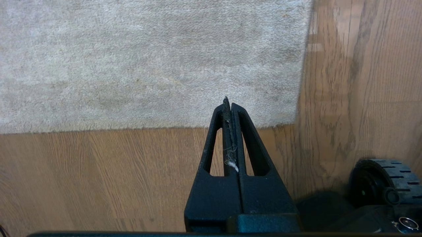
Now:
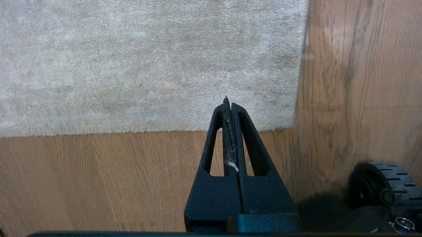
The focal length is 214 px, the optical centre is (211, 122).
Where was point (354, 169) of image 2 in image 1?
[356, 166]
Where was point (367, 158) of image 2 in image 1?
[369, 154]
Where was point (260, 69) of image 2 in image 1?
[261, 63]
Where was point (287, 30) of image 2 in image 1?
[290, 22]
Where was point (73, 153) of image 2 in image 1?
[70, 149]
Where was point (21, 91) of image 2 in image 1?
[14, 86]
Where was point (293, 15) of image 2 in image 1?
[297, 7]
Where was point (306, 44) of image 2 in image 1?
[310, 37]
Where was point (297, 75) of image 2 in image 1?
[300, 70]
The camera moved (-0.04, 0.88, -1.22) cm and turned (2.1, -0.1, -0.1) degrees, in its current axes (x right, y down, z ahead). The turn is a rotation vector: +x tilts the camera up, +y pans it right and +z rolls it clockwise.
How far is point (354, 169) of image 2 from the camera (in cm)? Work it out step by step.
In image 1: (356, 166)
Lens distortion: small
Corrected for the turn = (356, 166) rotated by (-2.1, 0.1, 0.1) degrees = (358, 175)
Shift in y = 175 - 169 = 6 px, too small to triangulate
Depth ≈ 51.4 cm
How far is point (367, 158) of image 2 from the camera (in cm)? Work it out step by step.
In image 1: (369, 154)
Lens distortion: small
Corrected for the turn = (369, 154) rotated by (-2.1, 0.1, 0.1) degrees = (370, 162)
Shift in y = 162 - 158 = 4 px, too small to triangulate
Depth ≈ 50.8 cm
